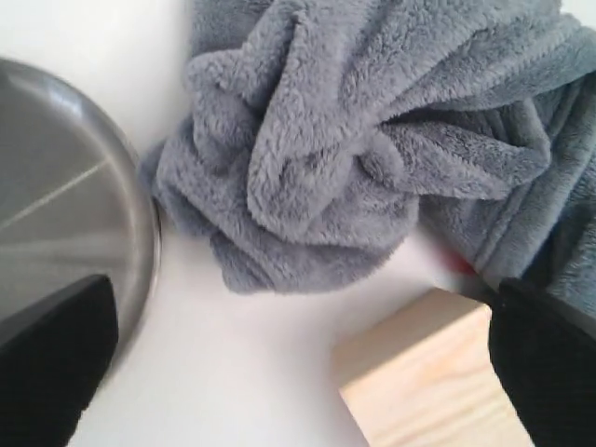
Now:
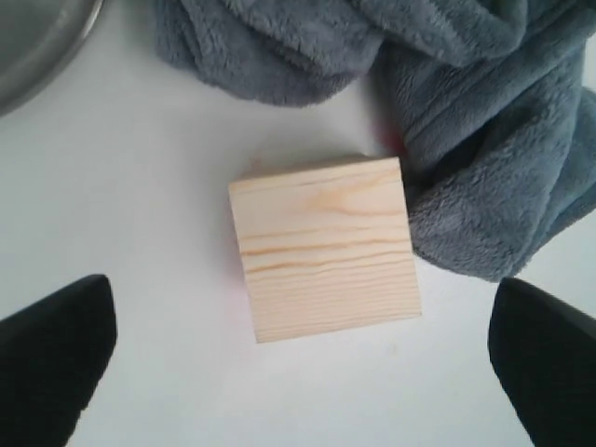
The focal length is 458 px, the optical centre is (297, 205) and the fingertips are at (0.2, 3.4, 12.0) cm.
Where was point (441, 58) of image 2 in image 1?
[485, 198]
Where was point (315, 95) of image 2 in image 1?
[376, 262]
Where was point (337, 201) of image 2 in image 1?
[447, 367]
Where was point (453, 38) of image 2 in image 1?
[488, 178]
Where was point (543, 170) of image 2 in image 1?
out of view
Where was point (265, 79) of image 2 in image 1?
[332, 273]
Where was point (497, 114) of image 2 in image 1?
[557, 220]
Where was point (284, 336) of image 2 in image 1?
out of view
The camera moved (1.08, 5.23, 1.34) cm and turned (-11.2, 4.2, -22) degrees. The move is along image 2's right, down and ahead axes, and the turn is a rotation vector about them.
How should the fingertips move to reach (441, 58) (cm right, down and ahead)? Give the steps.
Same point in image 1: (485, 198)
Lens distortion: small
Corrected for the turn = (485, 198) rotated by (11.2, -4.2, 22) degrees = (455, 175)
Disparity in y = 175 − 58 = 117 px
Pixels from centre = 175 − 205 = -30 px
Depth = (focal length × move down − pixels from centre × move ahead) / disparity = (458 × 5.23 − (-30) × 1.34) / 117 = (2395.34 − (-40.2)) / 117 = 2435.54 / 117 = 20.8 cm
Right of the camera = (x − centre x) × depth / focal length = (441 − 297) × 20.8 / 458 = 6.5 cm
Down from the camera = (y − centre y) × depth / focal length = (58 − 205) × 20.8 / 458 = -6.7 cm
Offset = (right, down, depth) − fingertips = (6.5, -6.7, 20.8) − (0.2, 3.4, 12.0) = (6.3, -10.1, 8.8) cm
Between the fingers? no
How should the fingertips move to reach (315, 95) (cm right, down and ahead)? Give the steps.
Same point in image 1: (376, 262)
Lens distortion: small
Corrected for the turn = (376, 262) rotated by (11.2, -4.2, 22) degrees = (332, 193)
Disparity in y = 193 − 95 = 98 px
Pixels from centre = 193 − 205 = -12 px
Depth = (focal length × move down − pixels from centre × move ahead) / disparity = (458 × 5.23 − (-12) × 1.34) / 98 = (2395.34 − (-16.08)) / 98 = 2411.42 / 98 = 24.6 cm
Right of the camera = (x − centre x) × depth / focal length = (315 − 297) × 24.6 / 458 = 1.0 cm
Down from the camera = (y − centre y) × depth / focal length = (95 − 205) × 24.6 / 458 = -5.9 cm
Offset = (right, down, depth) − fingertips = (1.0, -5.9, 24.6) − (0.2, 3.4, 12.0) = (0.8, -9.3, 12.6) cm
Between the fingers? no
